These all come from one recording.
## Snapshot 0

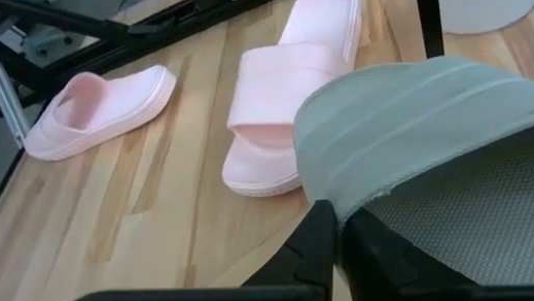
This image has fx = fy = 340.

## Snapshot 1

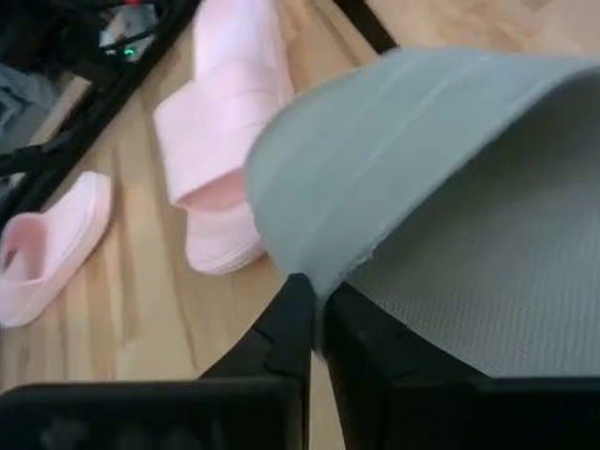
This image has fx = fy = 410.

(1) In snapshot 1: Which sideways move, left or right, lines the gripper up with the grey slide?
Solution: right
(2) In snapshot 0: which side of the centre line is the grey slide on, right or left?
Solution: right
